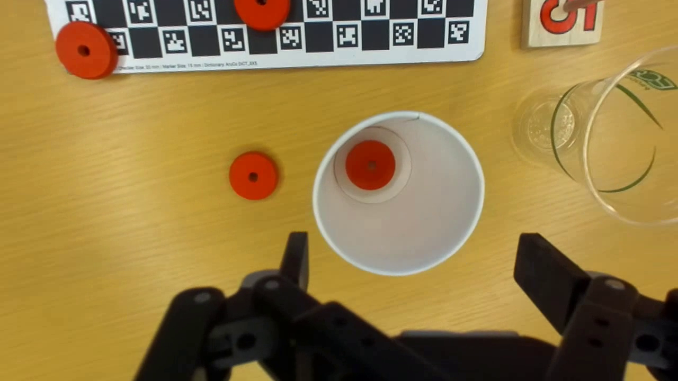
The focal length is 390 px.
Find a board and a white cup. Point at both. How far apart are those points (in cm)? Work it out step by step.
Board: at (175, 35), depth ≈ 26.8 cm
White cup: at (396, 228), depth ≈ 25.6 cm
Gap in the image plane ≈ 20.1 cm
Depth gap = 26.8 − 25.6 = 1.2 cm
Straight-line distance = √(gap in the image plane² + depth gap²) = √(20.1² + 1.2²) = 20.1 cm
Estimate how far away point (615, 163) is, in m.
0.307
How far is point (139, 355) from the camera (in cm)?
33.7
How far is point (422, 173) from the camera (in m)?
0.276
